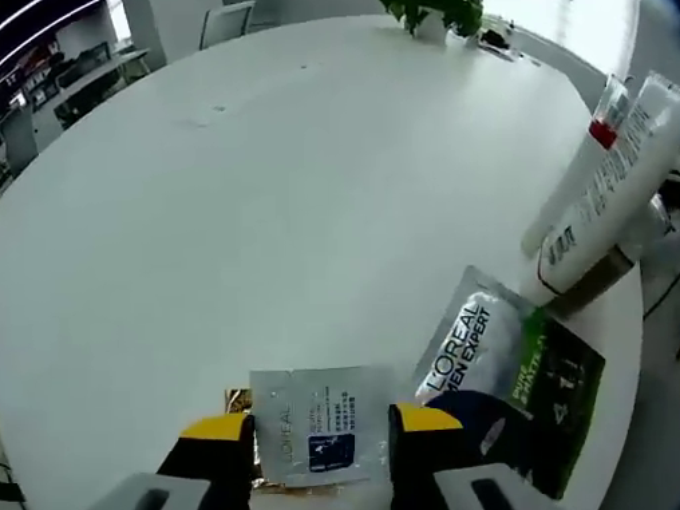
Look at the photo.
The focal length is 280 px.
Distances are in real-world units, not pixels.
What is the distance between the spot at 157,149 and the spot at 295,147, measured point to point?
0.189 meters
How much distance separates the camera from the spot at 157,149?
0.290 meters
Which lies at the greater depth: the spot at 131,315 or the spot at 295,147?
the spot at 295,147
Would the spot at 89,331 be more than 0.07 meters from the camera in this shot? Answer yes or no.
yes
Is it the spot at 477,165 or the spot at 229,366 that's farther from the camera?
the spot at 477,165
